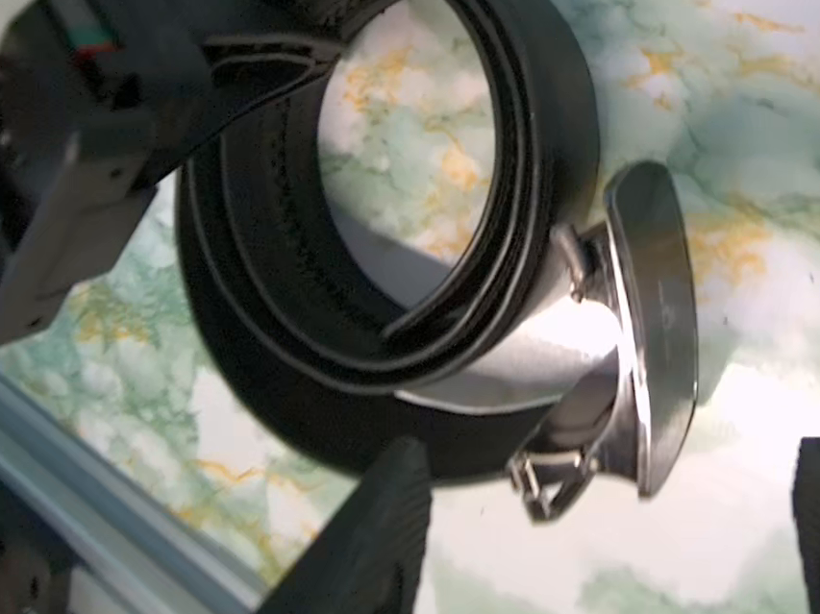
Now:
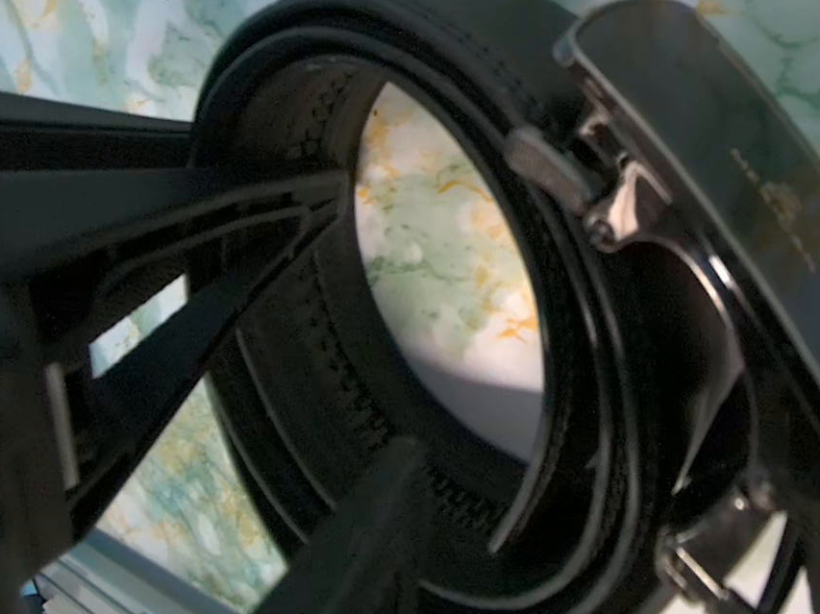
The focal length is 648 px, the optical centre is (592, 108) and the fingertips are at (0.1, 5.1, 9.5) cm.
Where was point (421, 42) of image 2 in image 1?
[496, 17]
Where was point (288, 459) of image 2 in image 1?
[227, 230]
